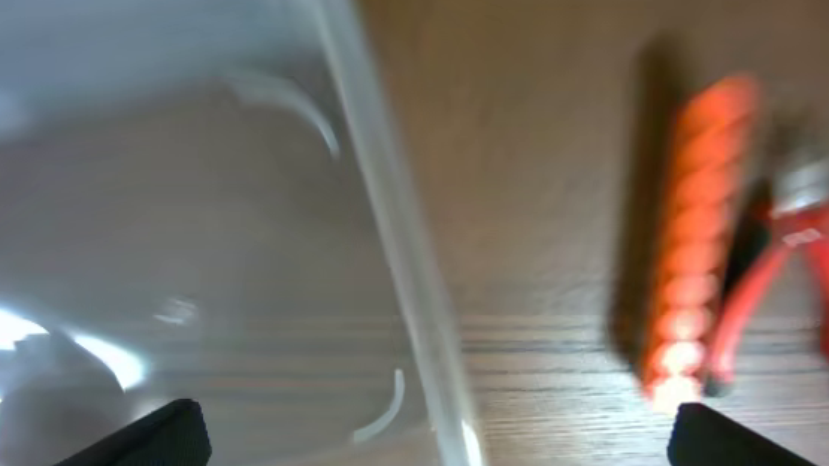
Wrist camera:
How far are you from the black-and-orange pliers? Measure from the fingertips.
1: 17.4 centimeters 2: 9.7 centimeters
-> 1
